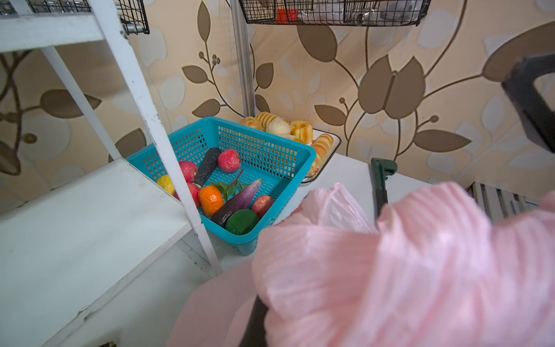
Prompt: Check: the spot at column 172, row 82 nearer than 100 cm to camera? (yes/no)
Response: Yes

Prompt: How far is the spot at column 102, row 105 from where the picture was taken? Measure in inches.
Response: The depth is 16.3 in.

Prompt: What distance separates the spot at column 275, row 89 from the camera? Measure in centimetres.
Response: Roughly 69.0 cm from the viewpoint.

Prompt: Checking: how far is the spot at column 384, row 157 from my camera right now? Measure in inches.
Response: Looks like 23.1 in.

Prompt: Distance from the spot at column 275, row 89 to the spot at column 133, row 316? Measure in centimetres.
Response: ~66.0 cm

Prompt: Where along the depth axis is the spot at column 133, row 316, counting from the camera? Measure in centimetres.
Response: The camera is 29.1 cm from the spot at column 133, row 316.

